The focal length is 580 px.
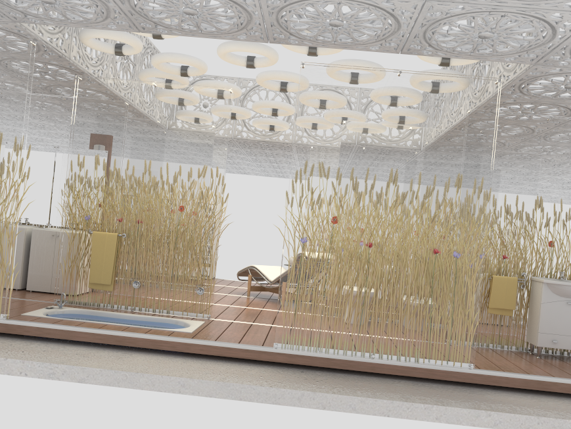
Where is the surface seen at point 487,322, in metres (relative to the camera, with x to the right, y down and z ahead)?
(2.22, 1.18, 6.37)

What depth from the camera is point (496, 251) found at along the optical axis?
6396mm

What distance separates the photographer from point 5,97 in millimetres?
5434

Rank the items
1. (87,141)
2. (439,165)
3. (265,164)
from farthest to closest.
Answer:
(265,164) → (87,141) → (439,165)

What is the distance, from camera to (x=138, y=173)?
6.62 meters

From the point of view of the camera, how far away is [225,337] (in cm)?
554

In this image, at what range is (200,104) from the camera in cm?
661

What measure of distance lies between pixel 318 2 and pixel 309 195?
5.42ft

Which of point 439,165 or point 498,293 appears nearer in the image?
point 439,165

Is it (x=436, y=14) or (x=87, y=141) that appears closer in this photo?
(x=436, y=14)

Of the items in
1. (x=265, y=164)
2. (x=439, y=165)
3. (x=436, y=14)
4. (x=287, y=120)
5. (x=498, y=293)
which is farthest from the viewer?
(x=265, y=164)

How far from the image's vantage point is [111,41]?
26.5 ft

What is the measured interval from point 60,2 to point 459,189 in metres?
3.78

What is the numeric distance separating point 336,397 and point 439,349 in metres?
1.19

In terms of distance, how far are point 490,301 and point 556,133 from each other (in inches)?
78.0

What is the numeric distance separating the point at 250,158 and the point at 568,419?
11046mm

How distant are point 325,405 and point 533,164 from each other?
3.68 m

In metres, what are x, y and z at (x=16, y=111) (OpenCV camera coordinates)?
(-2.49, -0.95, 5.43)

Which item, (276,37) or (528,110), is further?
(528,110)

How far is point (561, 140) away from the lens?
252 inches

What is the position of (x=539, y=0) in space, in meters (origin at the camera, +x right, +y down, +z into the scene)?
(1.73, -1.45, 4.01)

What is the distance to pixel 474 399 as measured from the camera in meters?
4.79

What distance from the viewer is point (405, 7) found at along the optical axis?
4.34 m
